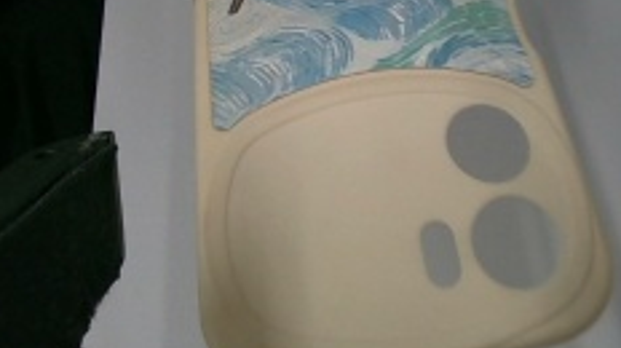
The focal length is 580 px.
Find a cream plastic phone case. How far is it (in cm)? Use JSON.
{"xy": [402, 247], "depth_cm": 11.1}
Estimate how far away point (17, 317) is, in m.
0.063
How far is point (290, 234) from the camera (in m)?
0.113
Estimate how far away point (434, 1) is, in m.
0.136
